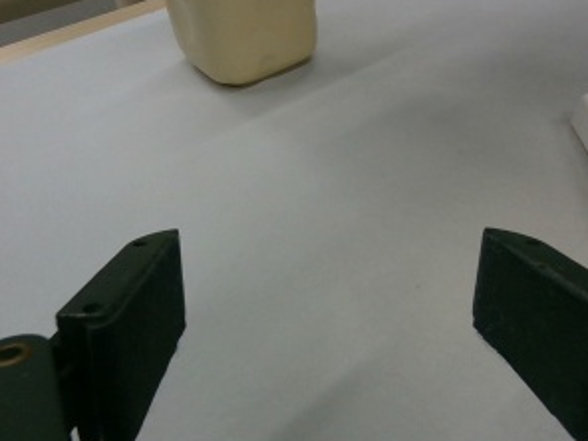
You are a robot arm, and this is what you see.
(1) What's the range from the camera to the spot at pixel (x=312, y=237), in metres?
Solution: 0.199
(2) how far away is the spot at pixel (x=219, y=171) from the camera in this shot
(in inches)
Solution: 9.3
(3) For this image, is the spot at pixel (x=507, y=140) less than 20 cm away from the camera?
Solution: No
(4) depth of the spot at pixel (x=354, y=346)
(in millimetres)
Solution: 161
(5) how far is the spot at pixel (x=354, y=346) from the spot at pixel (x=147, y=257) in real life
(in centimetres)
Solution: 10.0
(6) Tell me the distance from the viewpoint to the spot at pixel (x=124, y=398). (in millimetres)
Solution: 71
